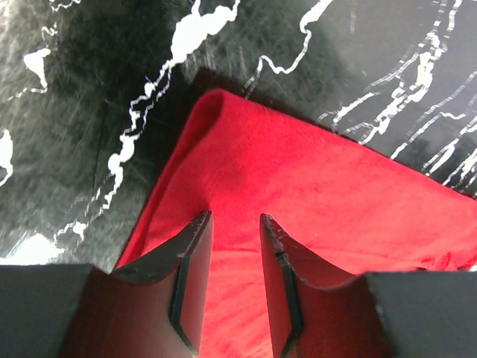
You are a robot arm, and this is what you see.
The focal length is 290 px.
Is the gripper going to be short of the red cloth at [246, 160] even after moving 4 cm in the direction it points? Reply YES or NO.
NO
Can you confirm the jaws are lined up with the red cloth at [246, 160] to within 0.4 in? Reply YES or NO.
NO
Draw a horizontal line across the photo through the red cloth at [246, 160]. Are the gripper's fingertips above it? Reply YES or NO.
NO
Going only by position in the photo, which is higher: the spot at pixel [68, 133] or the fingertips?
the spot at pixel [68, 133]
